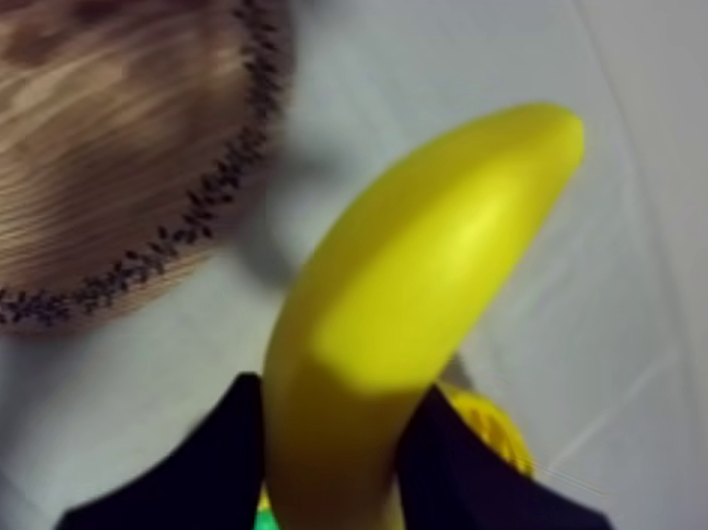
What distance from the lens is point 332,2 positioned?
336 mm

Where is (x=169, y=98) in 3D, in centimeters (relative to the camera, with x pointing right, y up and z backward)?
(-10.5, 9.4, -31.0)

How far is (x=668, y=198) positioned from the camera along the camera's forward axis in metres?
0.446

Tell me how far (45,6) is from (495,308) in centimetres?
36.3

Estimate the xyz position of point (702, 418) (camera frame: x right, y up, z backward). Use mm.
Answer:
(390, -172, -554)

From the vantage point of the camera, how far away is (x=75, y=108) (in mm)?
295

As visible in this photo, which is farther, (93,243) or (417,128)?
(417,128)

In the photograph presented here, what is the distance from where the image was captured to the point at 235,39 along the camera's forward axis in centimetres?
31.1

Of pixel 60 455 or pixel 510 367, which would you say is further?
pixel 510 367

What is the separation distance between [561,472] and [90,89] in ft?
1.604

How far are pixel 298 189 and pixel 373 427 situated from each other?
26.9 centimetres

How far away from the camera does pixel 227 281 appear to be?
1.146 ft

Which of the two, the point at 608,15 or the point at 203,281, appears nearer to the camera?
the point at 203,281

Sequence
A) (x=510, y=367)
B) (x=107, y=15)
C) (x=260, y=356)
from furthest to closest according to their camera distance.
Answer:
(x=510, y=367)
(x=260, y=356)
(x=107, y=15)

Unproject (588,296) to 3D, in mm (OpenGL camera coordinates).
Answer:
(194, -26, -456)

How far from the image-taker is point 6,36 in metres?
0.271

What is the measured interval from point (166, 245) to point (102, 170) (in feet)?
0.187

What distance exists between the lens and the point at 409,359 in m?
0.093

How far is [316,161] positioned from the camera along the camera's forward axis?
354 millimetres

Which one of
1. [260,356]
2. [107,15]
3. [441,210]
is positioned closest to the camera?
[441,210]

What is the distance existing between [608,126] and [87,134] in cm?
37.9

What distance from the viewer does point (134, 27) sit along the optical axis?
296mm

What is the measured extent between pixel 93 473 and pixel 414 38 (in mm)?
355
